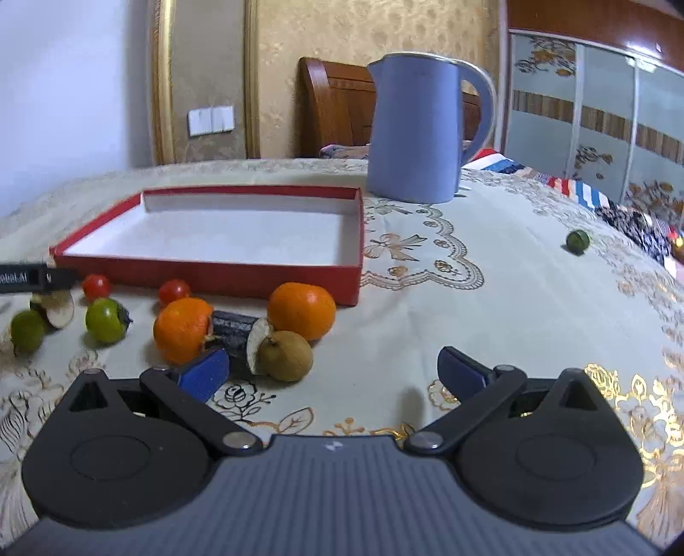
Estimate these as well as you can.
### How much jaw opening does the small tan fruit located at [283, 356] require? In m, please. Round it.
0.03 m

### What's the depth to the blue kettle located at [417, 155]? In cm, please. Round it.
44 cm

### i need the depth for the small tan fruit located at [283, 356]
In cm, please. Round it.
17 cm

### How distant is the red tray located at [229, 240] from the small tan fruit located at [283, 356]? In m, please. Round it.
0.20 m

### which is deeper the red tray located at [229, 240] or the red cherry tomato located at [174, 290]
the red tray

